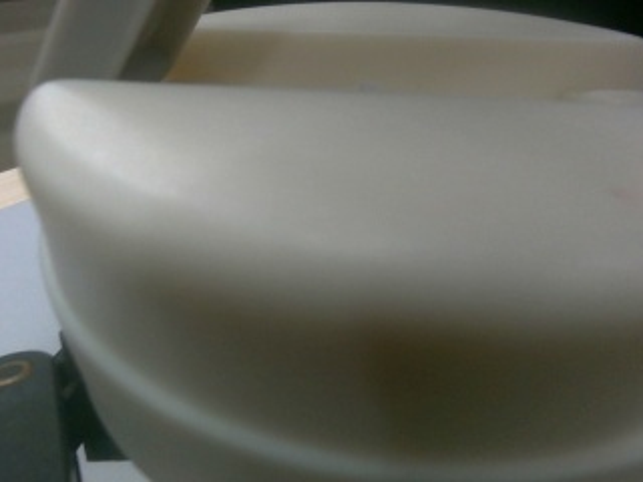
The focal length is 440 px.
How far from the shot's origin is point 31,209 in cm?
23.8

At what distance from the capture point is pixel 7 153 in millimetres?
1194

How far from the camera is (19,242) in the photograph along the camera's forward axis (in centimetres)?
21.4

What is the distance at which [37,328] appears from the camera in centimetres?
16.8
